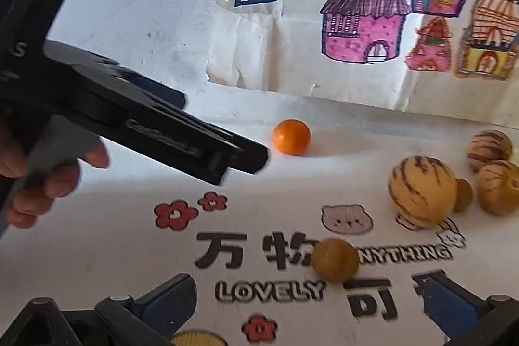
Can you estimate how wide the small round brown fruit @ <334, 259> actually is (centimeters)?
2.9 cm.
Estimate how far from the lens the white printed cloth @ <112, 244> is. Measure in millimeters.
210 mm.
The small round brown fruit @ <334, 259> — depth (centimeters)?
20.9 cm.
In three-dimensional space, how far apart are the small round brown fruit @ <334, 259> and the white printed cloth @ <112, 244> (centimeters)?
14.4 cm.
